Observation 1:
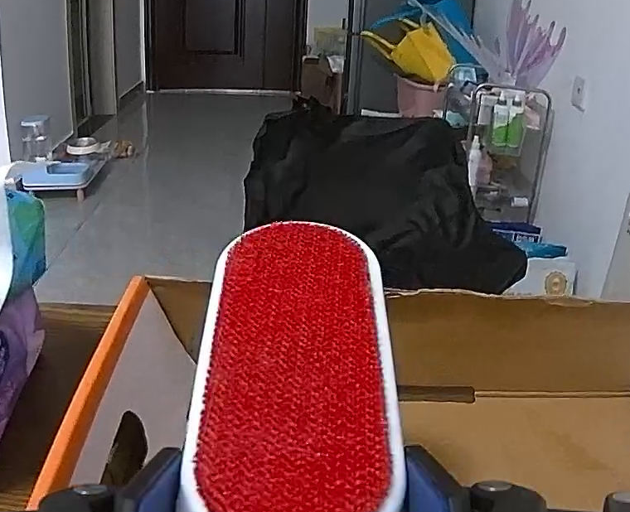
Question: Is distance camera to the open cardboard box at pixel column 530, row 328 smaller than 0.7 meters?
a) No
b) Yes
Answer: b

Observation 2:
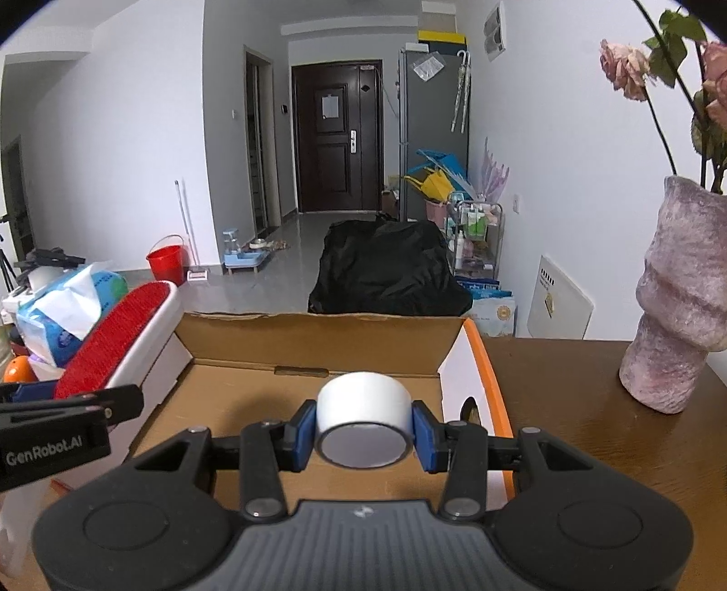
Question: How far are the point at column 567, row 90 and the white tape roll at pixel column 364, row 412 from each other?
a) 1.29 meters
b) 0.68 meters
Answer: a

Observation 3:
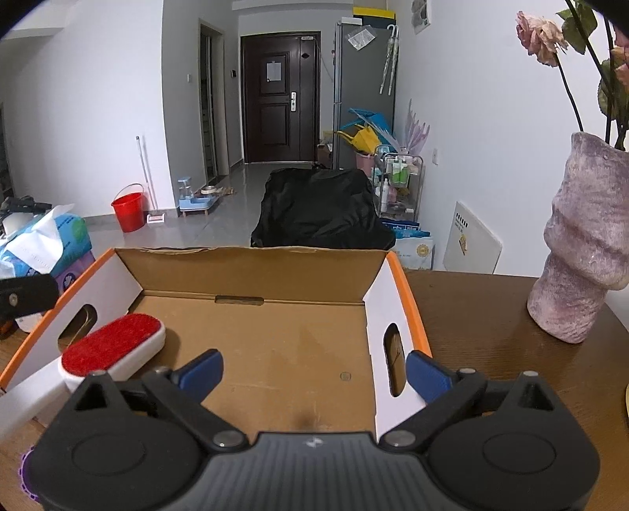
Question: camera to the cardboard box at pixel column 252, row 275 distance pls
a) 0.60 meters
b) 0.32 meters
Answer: b

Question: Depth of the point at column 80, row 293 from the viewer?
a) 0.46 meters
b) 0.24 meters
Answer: b

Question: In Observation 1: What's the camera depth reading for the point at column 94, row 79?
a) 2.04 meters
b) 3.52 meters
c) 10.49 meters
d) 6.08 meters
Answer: b

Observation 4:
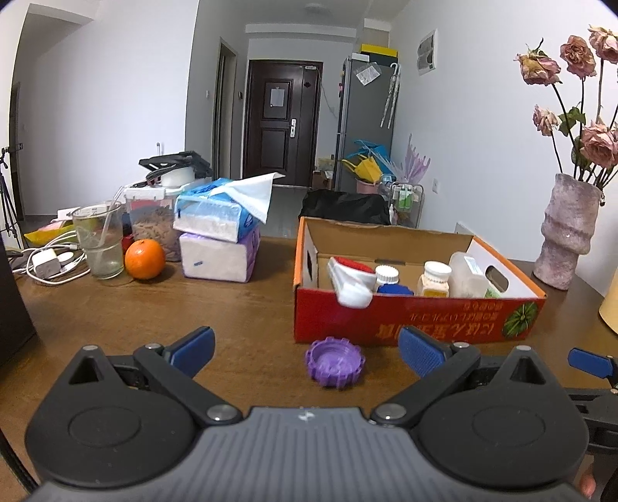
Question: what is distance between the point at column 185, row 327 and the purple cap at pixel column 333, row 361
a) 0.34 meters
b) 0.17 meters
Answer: b

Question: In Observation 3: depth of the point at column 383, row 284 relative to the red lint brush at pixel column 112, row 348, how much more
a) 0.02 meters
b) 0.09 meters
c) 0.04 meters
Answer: b

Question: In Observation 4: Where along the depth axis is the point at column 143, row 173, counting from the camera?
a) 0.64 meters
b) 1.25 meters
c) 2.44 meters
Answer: c

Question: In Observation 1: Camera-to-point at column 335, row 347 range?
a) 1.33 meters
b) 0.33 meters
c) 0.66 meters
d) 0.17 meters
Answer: d

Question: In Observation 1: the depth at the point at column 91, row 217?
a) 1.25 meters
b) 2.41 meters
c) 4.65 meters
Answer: b

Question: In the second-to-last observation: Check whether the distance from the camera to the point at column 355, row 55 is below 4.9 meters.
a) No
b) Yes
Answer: b

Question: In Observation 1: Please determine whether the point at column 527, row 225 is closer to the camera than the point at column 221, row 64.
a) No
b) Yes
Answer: b

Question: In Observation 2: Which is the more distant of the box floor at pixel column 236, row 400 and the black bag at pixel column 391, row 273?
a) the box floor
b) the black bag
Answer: b

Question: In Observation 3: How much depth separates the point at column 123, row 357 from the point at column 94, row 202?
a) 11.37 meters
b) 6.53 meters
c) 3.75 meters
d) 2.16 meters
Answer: d

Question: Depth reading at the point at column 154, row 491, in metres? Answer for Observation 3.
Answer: 0.04 meters.

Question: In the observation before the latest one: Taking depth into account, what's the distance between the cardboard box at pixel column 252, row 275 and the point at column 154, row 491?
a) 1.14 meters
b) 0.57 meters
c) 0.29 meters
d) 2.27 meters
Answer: c

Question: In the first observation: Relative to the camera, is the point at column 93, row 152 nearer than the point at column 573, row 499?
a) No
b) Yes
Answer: a

